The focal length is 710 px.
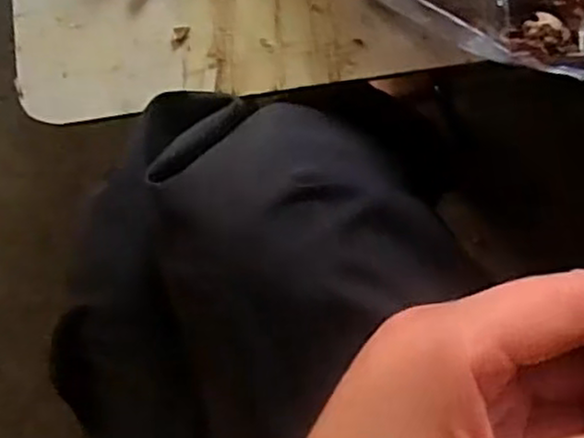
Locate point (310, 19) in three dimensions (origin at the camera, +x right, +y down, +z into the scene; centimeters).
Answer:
(1.1, -12.2, 43.0)

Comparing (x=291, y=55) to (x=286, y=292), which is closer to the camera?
(x=286, y=292)

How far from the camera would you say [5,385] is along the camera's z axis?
3.115 feet

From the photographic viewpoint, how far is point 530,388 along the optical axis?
0.675 ft

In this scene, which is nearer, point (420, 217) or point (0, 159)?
point (420, 217)

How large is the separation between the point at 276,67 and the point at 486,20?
0.127 meters

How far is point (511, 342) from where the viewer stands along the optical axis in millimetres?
178

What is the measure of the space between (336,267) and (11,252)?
2.307 ft

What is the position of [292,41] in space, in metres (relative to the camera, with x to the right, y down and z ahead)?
(0.001, -0.109, 0.432)

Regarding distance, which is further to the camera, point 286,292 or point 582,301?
point 286,292

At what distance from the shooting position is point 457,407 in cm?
17.5

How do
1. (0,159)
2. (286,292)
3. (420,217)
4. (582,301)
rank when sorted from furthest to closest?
(0,159), (420,217), (286,292), (582,301)

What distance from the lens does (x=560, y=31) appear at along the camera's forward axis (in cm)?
38.5

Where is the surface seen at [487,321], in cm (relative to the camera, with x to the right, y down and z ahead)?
(4.9, 2.6, 18.0)

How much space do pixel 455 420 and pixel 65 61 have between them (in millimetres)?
367

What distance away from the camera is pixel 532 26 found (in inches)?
15.14

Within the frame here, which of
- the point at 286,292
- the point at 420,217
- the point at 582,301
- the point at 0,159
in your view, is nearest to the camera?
the point at 582,301

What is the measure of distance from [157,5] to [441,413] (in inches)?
13.67

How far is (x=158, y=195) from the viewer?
35.1 cm

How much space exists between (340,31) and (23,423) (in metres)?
0.743

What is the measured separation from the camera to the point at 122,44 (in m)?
0.450

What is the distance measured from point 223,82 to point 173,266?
0.424ft

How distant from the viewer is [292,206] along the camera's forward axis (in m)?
0.341
